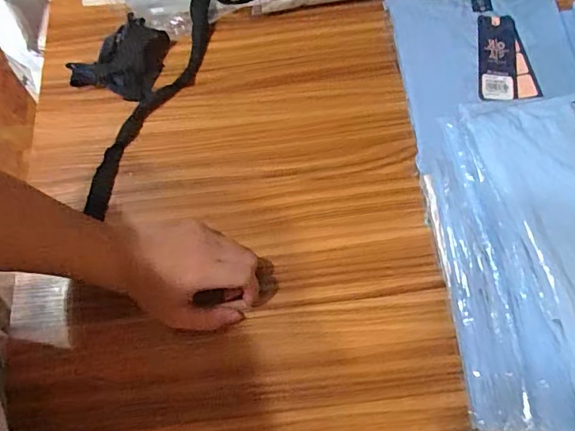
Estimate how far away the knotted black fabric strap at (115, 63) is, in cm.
60.5
